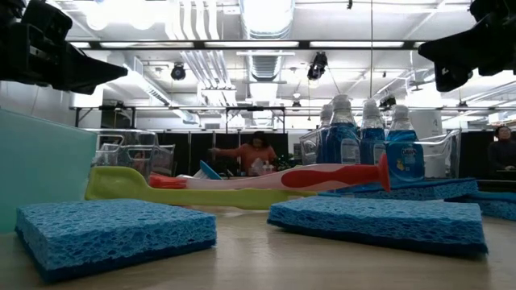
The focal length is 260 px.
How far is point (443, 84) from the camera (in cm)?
42.6
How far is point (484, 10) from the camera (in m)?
0.35
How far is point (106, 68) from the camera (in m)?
0.39
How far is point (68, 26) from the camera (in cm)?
40.3
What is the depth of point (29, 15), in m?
0.35
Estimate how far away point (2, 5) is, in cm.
36.6
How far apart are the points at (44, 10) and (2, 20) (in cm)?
6.9
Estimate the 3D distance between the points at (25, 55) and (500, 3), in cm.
57.6
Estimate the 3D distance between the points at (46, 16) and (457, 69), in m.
0.56
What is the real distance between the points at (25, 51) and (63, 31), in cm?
12.3
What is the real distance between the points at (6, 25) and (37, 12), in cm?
6.0
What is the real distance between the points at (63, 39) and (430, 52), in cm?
52.5
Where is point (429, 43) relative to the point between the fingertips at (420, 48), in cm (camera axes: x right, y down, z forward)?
0.7, -0.4, -0.7
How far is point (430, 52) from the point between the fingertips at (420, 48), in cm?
1.4
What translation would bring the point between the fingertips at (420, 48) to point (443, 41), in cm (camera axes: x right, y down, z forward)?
2.2, -0.5, -1.2
